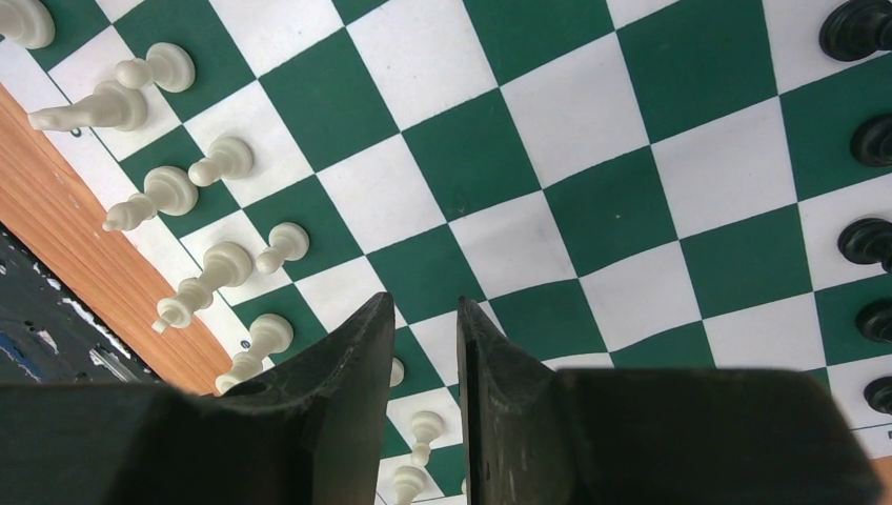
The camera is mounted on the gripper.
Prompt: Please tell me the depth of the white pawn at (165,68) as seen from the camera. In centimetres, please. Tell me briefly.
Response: Roughly 14.9 centimeters.

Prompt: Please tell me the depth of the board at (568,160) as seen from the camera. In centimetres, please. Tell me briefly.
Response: Roughly 15.1 centimeters.

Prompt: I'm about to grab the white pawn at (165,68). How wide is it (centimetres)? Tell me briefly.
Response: Close to 1.3 centimeters.

